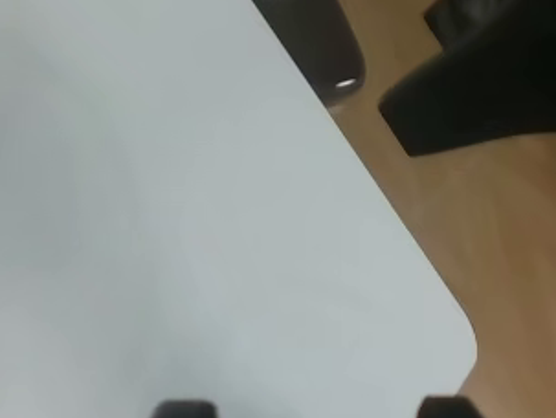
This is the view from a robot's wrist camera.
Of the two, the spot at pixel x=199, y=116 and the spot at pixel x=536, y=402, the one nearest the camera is the spot at pixel x=199, y=116.
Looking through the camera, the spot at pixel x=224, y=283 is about 40.6 cm away.
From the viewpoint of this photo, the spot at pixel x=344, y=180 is 48.8 cm away.
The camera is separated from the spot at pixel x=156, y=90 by 42.8 cm.
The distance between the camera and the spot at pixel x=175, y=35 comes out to 45.1 cm.
